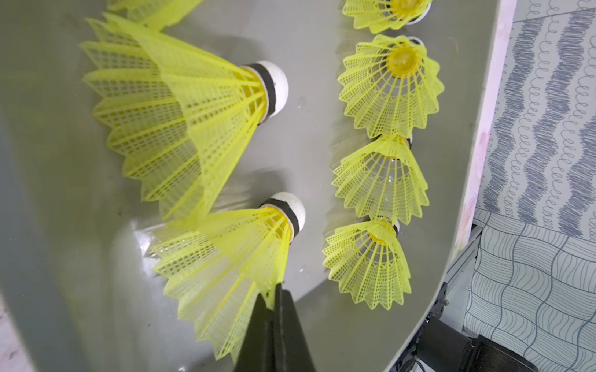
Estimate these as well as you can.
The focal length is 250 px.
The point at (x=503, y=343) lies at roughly 0.653 metres from the camera.
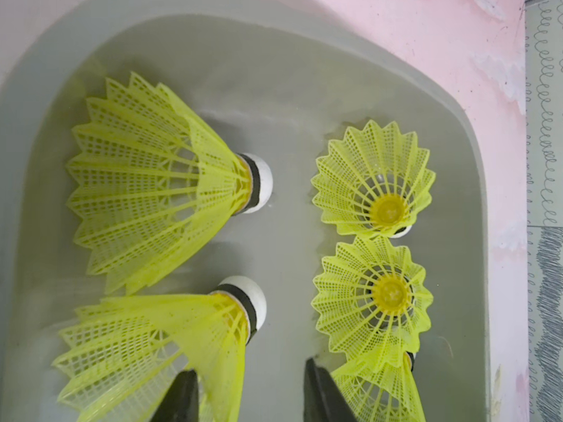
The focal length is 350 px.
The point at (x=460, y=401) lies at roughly 0.243 metres from the camera.
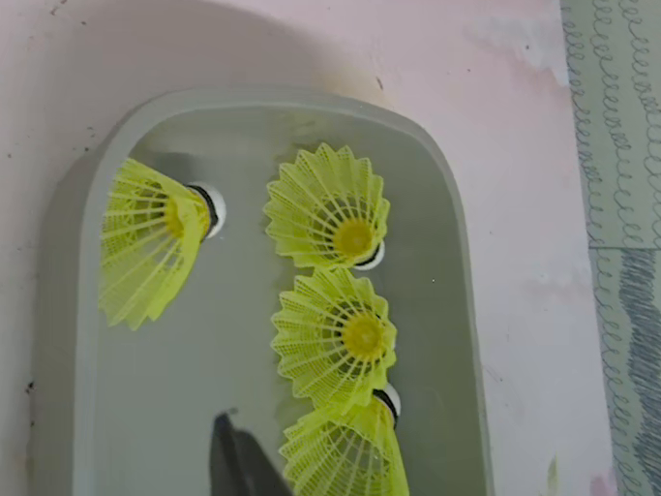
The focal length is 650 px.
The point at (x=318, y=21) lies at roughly 0.417 metres from the camera.
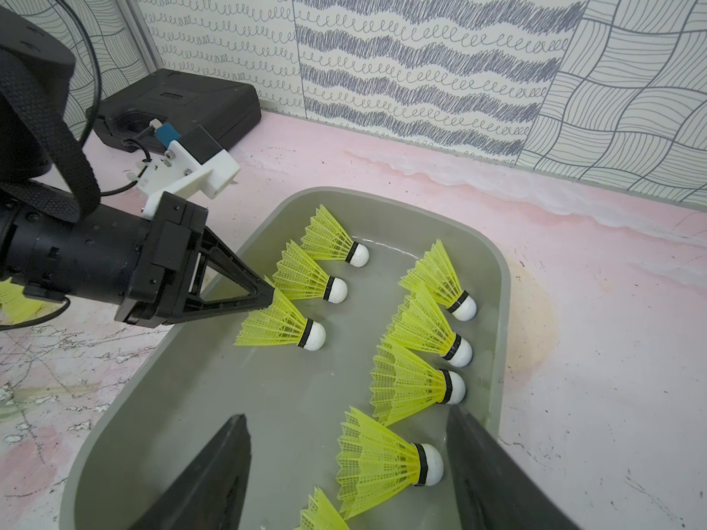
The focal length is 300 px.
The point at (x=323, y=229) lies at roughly 0.331 metres from the camera.
